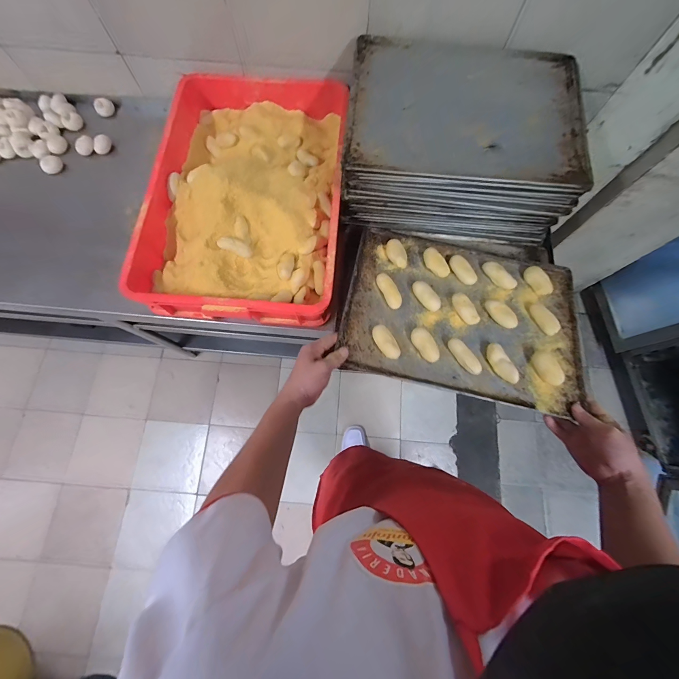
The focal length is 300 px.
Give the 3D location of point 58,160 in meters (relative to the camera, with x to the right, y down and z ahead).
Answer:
(-0.747, -0.476, 0.801)

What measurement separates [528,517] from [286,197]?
1.677m

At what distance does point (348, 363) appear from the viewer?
1.784ft

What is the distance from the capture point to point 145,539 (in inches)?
51.25

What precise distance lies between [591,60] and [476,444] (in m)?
1.377

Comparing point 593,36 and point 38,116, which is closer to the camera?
point 593,36

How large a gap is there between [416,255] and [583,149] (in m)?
0.358

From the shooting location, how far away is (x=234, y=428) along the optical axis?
146.5 cm

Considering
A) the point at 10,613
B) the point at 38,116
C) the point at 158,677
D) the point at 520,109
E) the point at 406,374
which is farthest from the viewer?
the point at 10,613

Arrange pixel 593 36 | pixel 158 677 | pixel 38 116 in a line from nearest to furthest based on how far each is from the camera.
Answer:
1. pixel 158 677
2. pixel 593 36
3. pixel 38 116

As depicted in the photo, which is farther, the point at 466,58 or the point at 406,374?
the point at 466,58

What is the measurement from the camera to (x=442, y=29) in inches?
23.43

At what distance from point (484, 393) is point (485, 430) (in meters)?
1.063

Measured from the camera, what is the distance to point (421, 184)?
1.986 ft

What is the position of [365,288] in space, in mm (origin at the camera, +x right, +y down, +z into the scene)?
(53, -103, 607)

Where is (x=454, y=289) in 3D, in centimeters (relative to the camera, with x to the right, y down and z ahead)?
(24.6, -10.8, 64.5)

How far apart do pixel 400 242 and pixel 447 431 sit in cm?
110.3

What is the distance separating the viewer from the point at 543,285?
623 mm

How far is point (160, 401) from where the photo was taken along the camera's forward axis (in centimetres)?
147.8

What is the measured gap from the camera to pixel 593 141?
34.31 inches

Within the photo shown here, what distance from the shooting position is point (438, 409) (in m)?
1.471

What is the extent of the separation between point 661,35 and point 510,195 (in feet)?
1.559
